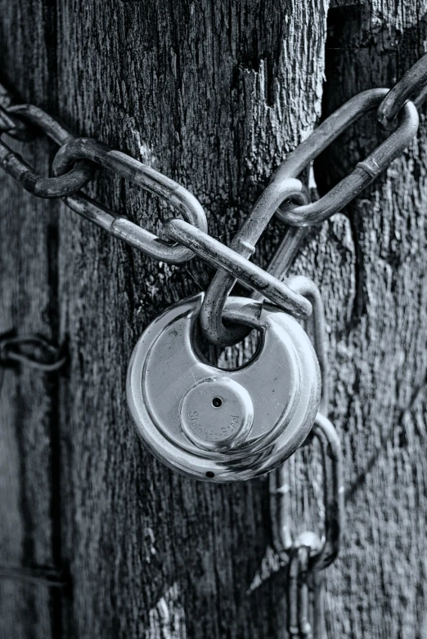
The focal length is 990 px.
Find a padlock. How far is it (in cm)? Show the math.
Location: (220, 398)
Edges: (127, 395), (320, 393)
Span in the image = √((320 − 127)² + (395 − 393)²) = 193 px
Physical span ≈ 7.0 cm
Depth = focal length × physical span / span in the image = 990 × 7.0 / 193 = 35.9 cm
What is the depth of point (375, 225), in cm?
39.1
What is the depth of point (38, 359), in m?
0.434
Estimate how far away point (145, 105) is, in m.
0.370
